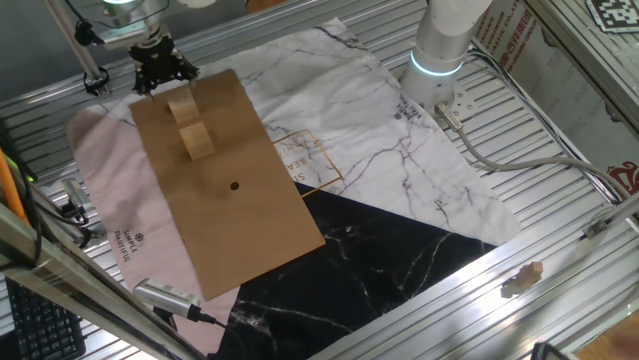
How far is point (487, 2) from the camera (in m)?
0.890
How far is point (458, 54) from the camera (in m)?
1.032
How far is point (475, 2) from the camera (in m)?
0.889
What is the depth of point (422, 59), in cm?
106.4
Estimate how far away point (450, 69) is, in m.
1.070
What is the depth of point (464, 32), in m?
0.968
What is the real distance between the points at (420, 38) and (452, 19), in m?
0.109
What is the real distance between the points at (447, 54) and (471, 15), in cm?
11.7
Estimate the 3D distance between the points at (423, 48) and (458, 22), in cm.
11.4
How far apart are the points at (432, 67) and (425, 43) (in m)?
0.064
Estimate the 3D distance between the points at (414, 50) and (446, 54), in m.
0.086
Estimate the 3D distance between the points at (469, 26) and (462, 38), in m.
0.035
